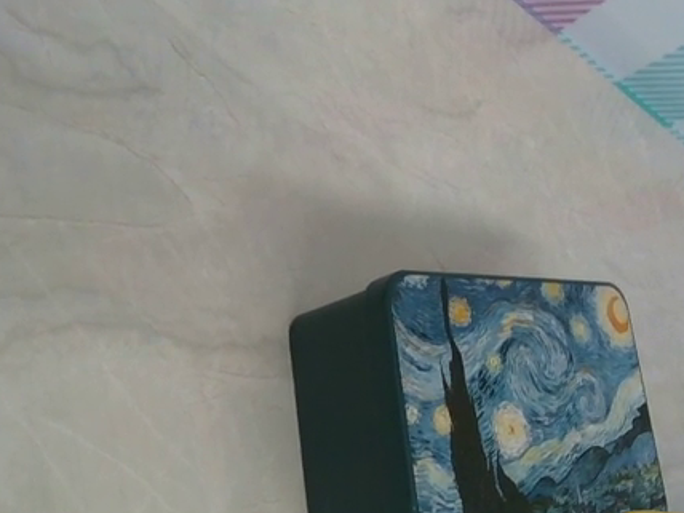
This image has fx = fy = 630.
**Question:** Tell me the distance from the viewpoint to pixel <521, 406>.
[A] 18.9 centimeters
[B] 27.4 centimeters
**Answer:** B

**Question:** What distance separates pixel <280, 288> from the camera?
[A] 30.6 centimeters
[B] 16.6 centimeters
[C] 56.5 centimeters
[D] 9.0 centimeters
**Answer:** A

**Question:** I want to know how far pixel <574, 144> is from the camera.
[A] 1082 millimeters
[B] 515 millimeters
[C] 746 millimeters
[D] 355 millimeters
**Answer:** B

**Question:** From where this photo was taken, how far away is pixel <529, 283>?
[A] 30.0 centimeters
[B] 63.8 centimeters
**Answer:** A

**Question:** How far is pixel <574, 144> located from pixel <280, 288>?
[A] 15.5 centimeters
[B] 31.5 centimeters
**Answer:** B

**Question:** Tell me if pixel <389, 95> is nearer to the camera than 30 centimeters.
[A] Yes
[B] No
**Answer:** B

